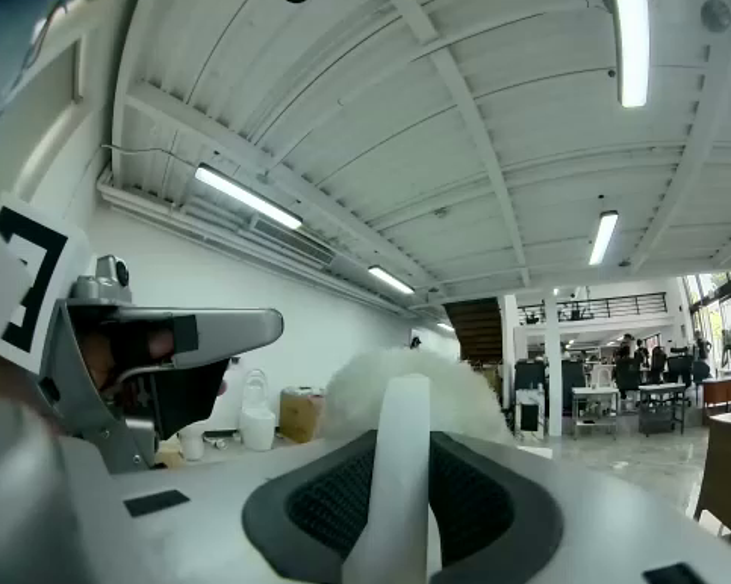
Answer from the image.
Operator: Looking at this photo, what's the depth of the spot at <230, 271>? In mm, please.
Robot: About 3206 mm from the camera.
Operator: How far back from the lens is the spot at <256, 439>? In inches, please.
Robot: 93 in or so.
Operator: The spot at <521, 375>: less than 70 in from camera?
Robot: No.
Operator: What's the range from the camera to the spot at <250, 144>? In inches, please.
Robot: Estimated at 73 in.
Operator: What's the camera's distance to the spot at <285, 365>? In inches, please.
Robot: Looks like 137 in.
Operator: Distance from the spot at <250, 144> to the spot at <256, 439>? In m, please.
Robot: About 3.06 m apart.
